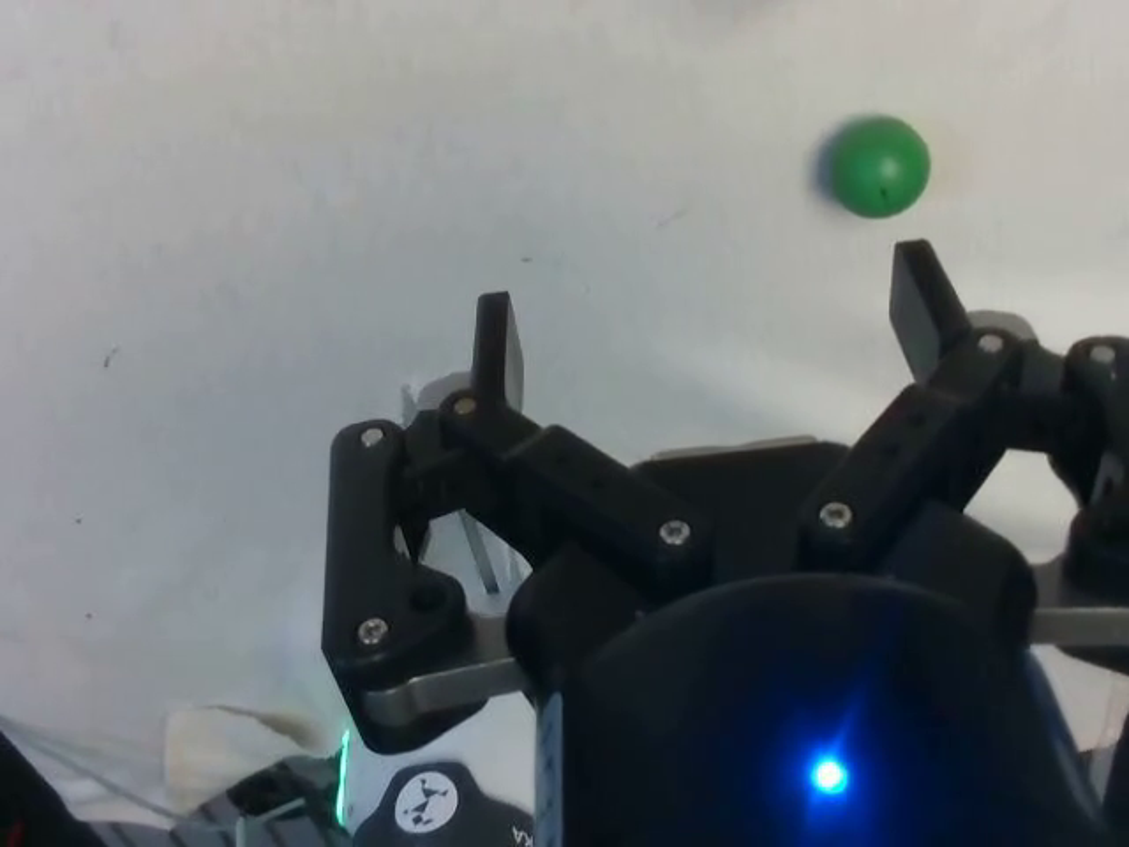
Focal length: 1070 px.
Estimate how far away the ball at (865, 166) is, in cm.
50.2
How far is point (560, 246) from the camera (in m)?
0.527
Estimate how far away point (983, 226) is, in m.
0.523
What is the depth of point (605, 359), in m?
0.572
